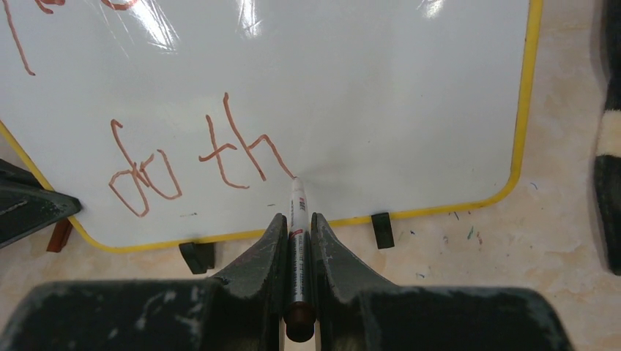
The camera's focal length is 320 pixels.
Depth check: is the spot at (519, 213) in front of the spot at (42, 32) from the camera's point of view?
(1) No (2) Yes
1
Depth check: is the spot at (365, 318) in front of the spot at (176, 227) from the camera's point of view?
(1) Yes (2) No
1
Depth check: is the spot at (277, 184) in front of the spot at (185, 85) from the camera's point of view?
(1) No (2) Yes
1
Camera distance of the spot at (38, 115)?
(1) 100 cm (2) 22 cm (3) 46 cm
2
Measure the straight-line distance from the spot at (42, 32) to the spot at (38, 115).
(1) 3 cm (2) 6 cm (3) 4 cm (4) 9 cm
2
